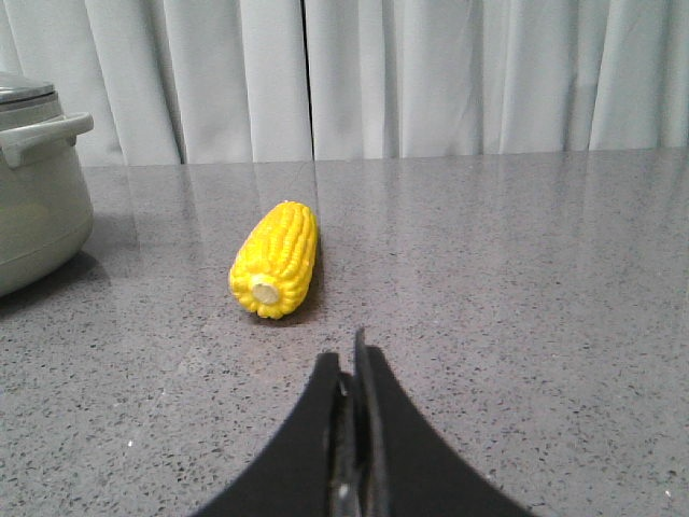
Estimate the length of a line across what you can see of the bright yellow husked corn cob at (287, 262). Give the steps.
Actual size ~ 5.0 cm
Edge pixels: (243, 244), (312, 273)
Apparent size = sqrt((312 - 243)**2 + (273 - 244)**2) = 75 px
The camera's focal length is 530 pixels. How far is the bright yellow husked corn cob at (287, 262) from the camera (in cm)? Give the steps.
Distance = focal length * actual size / apparent size = 530 * 5.0 / 75 = 35.3 cm
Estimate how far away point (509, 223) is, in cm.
49.4
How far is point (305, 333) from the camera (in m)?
0.33
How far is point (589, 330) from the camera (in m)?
0.32
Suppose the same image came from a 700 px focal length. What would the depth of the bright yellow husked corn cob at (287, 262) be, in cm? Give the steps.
Distance = focal length * actual size / apparent size = 700 * 5.0 / 75 = 46.7 cm
